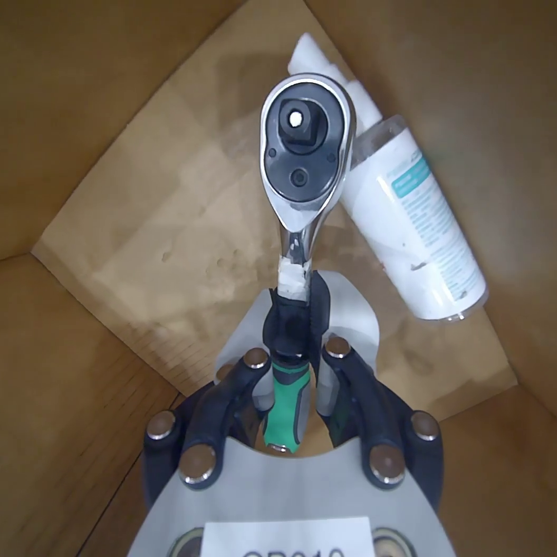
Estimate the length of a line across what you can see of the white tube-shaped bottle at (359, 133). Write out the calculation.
Physical size ≈ 14.7 cm
Edges: (307, 33), (455, 319)
Size in pixels = √((455 − 307)² + (319 − 33)²) = 322 px
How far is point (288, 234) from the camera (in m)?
0.10
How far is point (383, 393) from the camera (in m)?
0.07
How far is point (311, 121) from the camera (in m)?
0.08
